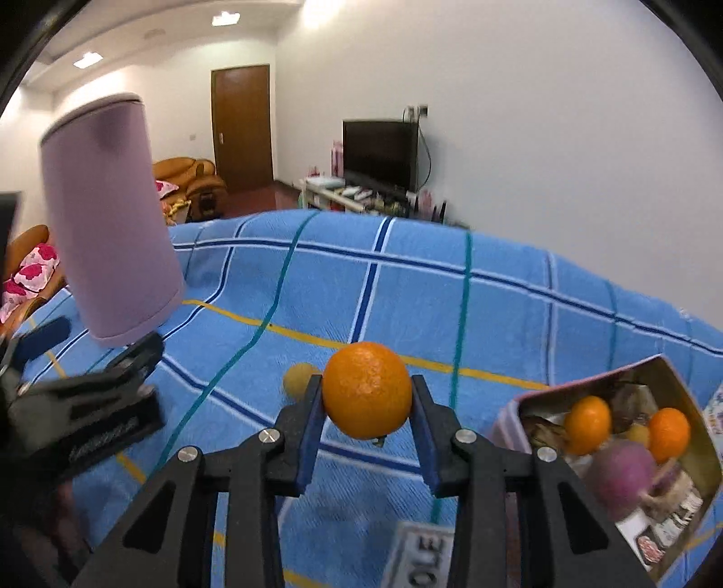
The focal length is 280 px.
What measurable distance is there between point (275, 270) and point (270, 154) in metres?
4.372

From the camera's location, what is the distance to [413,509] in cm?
11.6

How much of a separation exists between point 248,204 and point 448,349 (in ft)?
12.030

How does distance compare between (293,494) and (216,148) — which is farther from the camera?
(216,148)

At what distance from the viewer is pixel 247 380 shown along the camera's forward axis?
17.8 cm

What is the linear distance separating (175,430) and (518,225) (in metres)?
1.432

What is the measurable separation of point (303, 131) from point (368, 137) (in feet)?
5.134

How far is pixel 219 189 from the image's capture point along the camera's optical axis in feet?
8.569

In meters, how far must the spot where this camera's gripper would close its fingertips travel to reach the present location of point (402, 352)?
0.077

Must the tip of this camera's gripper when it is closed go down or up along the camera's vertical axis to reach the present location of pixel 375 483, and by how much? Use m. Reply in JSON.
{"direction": "down", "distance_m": 0.056}

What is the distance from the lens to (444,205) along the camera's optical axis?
4.362 feet

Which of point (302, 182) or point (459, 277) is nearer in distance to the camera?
point (459, 277)

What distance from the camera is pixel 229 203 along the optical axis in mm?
3262

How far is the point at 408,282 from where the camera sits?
0.728ft

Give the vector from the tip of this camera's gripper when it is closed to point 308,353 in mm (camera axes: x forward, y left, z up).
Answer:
(74, 43, 5)

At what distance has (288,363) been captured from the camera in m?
0.194

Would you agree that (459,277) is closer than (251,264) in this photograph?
Yes

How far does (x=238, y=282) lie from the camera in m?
0.254

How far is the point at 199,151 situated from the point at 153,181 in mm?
4175

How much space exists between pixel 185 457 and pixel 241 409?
104 mm

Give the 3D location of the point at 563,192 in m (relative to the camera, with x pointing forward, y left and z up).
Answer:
(0.894, -0.859, 0.520)

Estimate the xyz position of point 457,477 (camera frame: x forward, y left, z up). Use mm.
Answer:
(64, -26, -46)

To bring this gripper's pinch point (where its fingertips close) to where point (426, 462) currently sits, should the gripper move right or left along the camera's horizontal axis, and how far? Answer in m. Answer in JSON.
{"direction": "right", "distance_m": 0.018}

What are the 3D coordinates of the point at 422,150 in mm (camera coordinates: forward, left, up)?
(1458, -349, 977)

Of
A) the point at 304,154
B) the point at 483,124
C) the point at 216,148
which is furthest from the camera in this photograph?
the point at 216,148

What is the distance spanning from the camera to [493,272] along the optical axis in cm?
21.5

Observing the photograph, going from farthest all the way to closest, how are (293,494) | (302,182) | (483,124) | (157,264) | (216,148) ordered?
(216,148) > (302,182) > (483,124) > (157,264) > (293,494)
